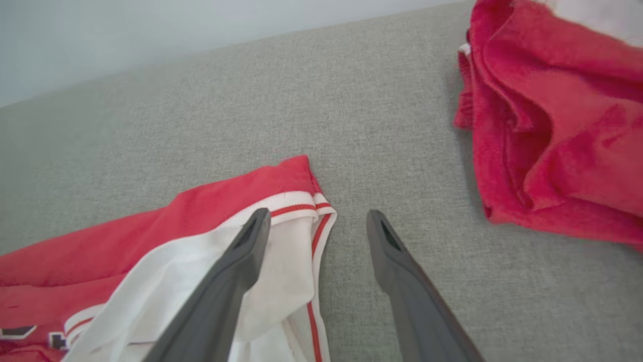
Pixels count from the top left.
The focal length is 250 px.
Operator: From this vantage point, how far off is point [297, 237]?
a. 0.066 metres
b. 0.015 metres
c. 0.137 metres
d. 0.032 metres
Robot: c.
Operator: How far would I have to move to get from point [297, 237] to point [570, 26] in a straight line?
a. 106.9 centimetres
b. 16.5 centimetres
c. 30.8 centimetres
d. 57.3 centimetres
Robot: b.
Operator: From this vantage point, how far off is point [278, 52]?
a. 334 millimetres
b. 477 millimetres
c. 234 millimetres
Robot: c.
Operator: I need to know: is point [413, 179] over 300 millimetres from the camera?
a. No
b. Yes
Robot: a.
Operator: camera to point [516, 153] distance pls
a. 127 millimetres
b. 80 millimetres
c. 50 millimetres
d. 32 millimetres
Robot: a.
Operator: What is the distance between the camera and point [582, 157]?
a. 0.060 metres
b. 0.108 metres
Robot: b.
